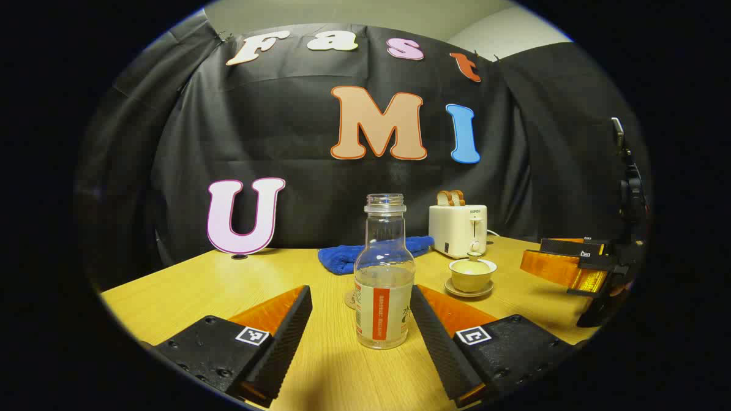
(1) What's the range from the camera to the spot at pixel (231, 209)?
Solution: 535 mm
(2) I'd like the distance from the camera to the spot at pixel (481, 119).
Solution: 694 mm
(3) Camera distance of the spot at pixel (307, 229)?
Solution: 621 mm
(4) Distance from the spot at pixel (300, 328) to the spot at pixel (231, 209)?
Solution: 597 mm
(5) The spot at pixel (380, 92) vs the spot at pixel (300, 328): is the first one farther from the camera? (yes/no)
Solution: yes
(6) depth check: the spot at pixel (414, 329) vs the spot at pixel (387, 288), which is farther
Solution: the spot at pixel (414, 329)
